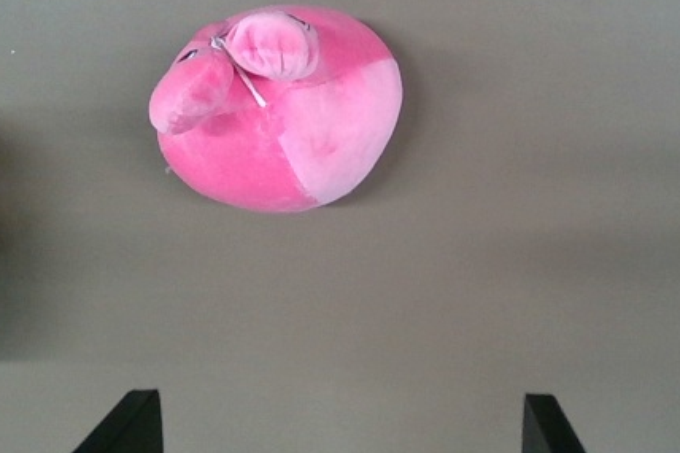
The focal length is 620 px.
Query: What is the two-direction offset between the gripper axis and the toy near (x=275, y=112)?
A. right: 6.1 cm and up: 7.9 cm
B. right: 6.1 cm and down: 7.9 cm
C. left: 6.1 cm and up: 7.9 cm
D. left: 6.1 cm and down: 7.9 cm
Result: C
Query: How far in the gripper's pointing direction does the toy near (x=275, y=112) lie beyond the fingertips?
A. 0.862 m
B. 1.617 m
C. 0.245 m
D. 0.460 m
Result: C
